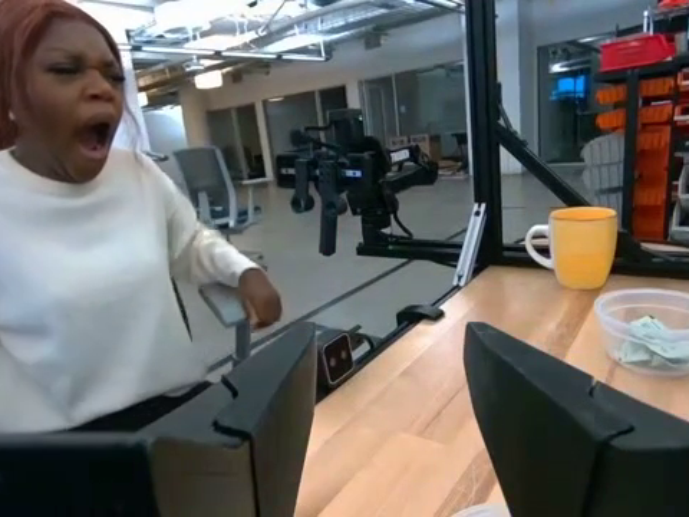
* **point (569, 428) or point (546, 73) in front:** point (569, 428)
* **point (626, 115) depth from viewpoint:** 7 ft
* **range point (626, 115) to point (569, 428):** 8 ft
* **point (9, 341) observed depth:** 2 ft
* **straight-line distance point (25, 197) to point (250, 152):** 16 ft
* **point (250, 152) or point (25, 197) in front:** point (25, 197)
